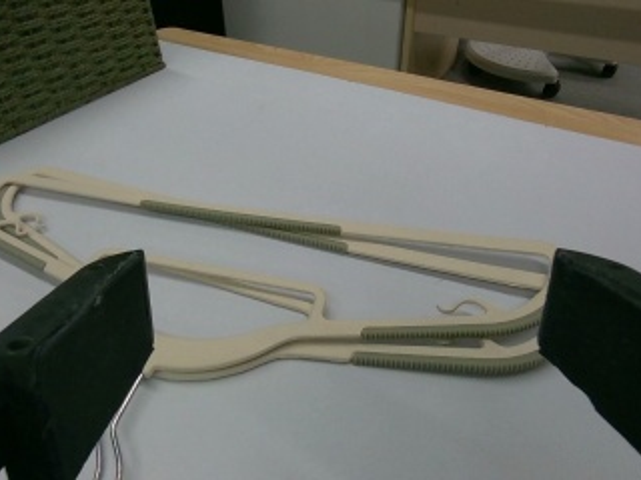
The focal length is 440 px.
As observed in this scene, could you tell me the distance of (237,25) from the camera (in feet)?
5.796

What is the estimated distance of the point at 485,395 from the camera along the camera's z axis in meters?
0.208

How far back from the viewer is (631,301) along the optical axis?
0.075m

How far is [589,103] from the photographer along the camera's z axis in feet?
5.505

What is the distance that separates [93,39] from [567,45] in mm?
1283

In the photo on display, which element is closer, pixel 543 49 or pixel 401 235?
pixel 401 235

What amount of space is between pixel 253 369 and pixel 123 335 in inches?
5.89

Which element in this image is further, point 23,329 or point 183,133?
point 183,133

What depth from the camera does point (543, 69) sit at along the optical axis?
5.463ft

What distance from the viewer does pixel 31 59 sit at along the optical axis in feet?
1.287

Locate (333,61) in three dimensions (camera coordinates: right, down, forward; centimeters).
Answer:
(1.6, -23.2, 56.3)

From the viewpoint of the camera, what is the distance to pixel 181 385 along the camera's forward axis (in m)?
0.214

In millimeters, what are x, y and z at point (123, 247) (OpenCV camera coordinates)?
(-134, 5, 289)

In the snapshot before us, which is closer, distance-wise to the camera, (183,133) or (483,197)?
(483,197)

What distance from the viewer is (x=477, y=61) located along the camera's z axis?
1761 mm

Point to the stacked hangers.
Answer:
(283,249)

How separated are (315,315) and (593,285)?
17.1 centimetres

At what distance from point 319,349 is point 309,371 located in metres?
0.013
